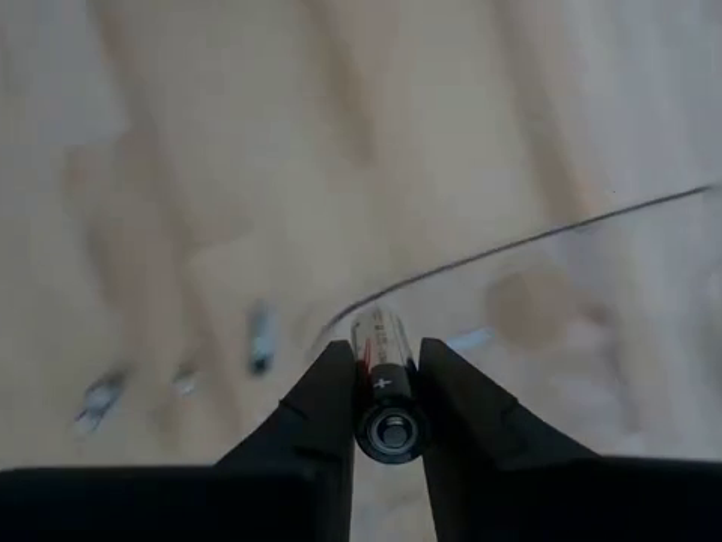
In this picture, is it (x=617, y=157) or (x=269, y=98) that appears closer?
(x=269, y=98)

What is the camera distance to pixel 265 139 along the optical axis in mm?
298

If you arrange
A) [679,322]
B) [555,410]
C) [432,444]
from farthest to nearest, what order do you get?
[679,322], [555,410], [432,444]

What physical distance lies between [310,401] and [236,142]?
0.819 ft

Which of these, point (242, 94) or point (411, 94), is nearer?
point (242, 94)

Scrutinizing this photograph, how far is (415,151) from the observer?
329mm

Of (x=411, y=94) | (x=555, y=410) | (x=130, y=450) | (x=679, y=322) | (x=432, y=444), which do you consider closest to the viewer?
(x=432, y=444)

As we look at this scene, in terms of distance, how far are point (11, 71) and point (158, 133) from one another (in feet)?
0.27

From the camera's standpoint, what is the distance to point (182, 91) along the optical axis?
0.929ft

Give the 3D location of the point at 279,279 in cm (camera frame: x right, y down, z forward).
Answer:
(-5.1, 0.5, 30.1)

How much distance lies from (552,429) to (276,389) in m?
0.25

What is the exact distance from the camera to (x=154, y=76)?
27.8cm

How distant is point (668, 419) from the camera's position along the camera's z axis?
1.296 ft

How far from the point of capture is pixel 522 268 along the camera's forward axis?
35.4cm

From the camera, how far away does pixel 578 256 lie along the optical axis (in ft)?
1.21

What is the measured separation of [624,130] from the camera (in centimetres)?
38.0

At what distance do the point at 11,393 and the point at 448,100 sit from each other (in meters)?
0.32

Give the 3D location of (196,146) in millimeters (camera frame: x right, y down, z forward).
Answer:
(-98, -74, 285)

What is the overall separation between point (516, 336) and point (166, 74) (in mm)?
285

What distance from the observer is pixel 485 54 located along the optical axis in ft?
1.13

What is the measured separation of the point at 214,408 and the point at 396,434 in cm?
23.4

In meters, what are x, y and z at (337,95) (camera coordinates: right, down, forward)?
(-0.015, -0.112, 0.312)

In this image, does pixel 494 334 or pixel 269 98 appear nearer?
pixel 269 98
